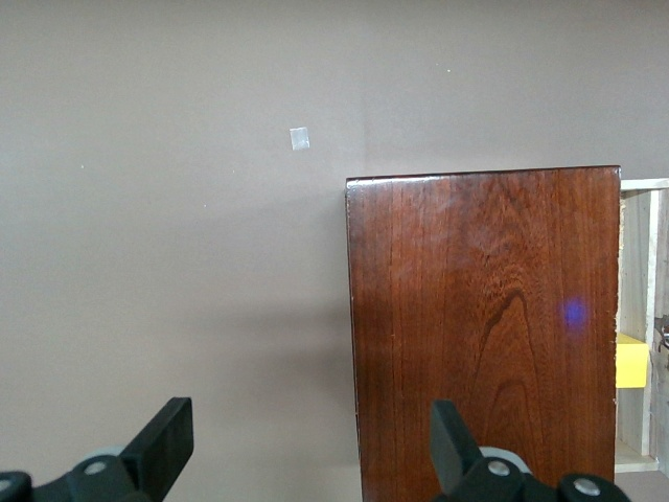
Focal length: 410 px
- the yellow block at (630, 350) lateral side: right
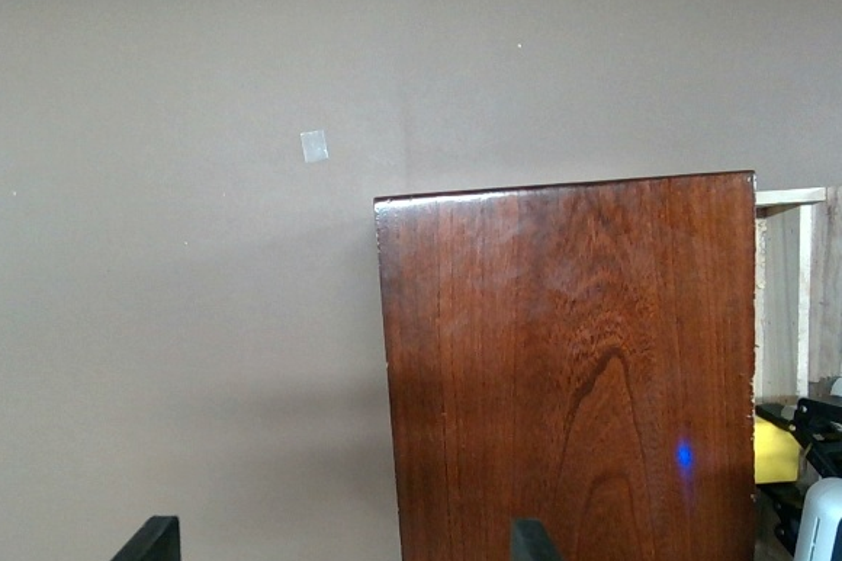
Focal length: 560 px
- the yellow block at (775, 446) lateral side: right
